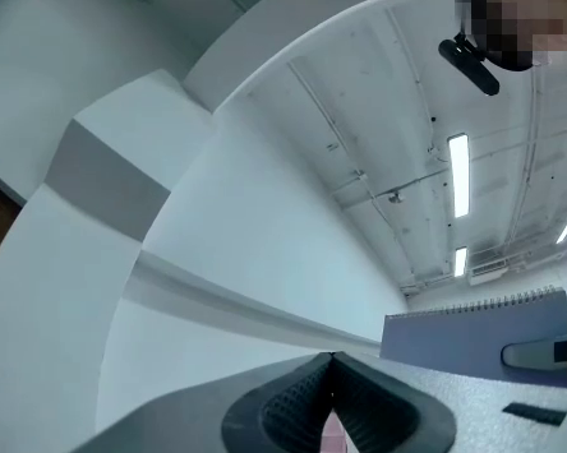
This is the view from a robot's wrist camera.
What's the extra depth of the point at 428,243 beyond the point at 415,134? Roughly is fine. Answer in a sentence.
Answer: The front-to-back separation from the point at 415,134 back to the point at 428,243 is 1.3 m.
Of the point at 355,138 and the point at 289,340, which sits deeper in the scene? Answer in a sentence.
Answer: Comparing the point at 289,340 and the point at 355,138, the more distant object is the point at 355,138.
Looking at this photo, what's the depth of the point at 221,160? Roughly is fine. Answer in a sentence.
Answer: From the look of it, the point at 221,160 is 1.1 m from the camera.
